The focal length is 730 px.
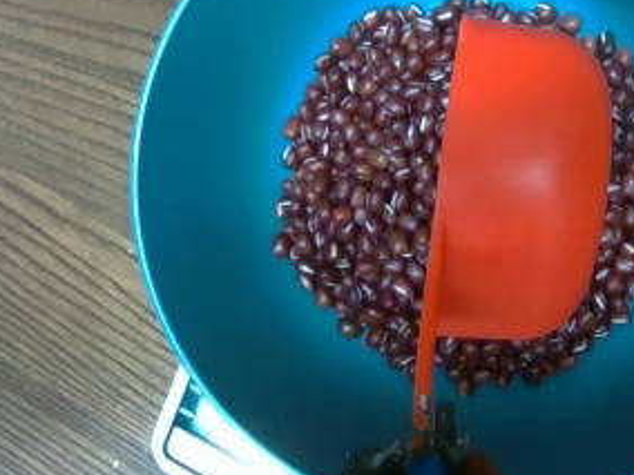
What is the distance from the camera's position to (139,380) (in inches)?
12.22

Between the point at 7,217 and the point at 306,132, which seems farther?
the point at 7,217

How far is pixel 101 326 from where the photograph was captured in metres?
0.315

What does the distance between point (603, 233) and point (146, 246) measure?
12.7 centimetres

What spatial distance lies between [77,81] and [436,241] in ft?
0.797

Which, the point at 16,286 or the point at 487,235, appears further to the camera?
the point at 16,286

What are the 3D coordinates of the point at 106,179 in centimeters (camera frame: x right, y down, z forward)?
(-8.4, -2.4, 31.5)

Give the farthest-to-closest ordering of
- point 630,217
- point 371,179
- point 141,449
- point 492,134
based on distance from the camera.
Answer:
1. point 141,449
2. point 371,179
3. point 630,217
4. point 492,134

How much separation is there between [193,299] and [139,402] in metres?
0.126

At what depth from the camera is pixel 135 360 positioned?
1.020 feet

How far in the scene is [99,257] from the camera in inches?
12.42

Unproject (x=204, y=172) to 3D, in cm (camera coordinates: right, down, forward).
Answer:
(-3.1, -1.9, 21.5)

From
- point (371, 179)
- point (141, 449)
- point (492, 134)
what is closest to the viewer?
point (492, 134)

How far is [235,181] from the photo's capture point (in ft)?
0.746

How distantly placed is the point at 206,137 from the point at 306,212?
0.040m

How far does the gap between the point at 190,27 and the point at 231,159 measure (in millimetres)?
44

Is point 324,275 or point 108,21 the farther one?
point 108,21

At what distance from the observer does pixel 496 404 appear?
217 mm

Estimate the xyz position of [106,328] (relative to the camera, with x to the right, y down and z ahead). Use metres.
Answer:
(-0.084, 0.037, 0.315)

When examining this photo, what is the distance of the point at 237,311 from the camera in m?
0.214

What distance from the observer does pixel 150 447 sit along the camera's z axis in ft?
1.014

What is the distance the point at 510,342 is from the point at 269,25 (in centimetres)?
11.9

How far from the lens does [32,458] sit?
1.068 ft
